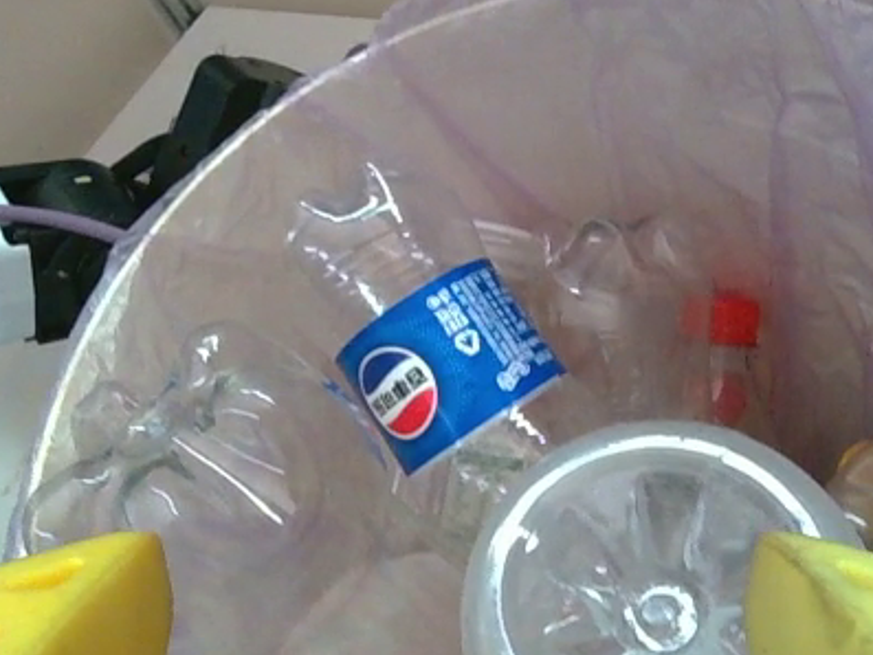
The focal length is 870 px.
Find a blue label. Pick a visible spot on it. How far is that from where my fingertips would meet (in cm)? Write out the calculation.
Where the fingertips would meet: at (458, 577), depth ≈ 9.4 cm
Blue label: at (449, 365), depth ≈ 23.8 cm
Forward = object depth − fingertip depth = 23.8 − 9.4 = 14.4 cm
Right of the fingertips ≈ 0.0 cm
Down from the fingertips ≈ -0.7 cm
Total distance = √(forward² + right² + down²) = √(14.4² + 0.0² + (-0.7)²) = 14.4 cm
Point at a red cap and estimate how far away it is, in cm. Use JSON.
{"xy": [731, 324], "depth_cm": 33.0}
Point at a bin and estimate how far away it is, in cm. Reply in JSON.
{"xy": [805, 91], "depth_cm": 25.0}
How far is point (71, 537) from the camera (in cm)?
22.4
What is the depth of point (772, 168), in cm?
28.0
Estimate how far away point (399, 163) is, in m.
0.304
